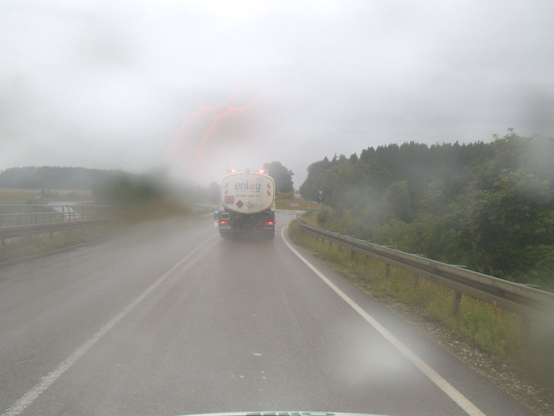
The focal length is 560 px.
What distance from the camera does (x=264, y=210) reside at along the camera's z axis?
23953 mm

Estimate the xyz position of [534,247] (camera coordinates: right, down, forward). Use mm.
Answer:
(6726, 982, 14826)

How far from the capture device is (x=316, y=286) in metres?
11.0

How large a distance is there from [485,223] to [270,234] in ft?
34.9

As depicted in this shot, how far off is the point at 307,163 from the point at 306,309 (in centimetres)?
1588

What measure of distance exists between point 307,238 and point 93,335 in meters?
18.2

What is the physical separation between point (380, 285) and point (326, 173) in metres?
13.0

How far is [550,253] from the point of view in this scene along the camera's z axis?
13986 millimetres

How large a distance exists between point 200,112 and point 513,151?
12.8 metres

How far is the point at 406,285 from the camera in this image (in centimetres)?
1019

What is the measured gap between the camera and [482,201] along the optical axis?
14.7 metres

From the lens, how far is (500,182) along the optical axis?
14544 millimetres

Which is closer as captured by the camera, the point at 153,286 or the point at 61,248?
the point at 153,286

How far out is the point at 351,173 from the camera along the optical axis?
48335mm

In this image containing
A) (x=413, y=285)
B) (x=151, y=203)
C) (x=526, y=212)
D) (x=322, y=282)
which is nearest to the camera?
(x=413, y=285)

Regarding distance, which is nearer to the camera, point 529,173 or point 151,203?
point 529,173

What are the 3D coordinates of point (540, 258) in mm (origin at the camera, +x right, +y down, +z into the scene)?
(6666, 1211, 14361)

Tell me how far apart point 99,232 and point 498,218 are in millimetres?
16377

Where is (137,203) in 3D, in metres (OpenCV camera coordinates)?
(-18.43, -0.55, 73.17)

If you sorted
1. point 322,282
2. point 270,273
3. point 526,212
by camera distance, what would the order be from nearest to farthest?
point 322,282
point 526,212
point 270,273

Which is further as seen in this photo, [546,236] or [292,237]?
[292,237]

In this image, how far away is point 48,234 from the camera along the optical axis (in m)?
18.8

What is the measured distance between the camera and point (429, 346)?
20.7ft
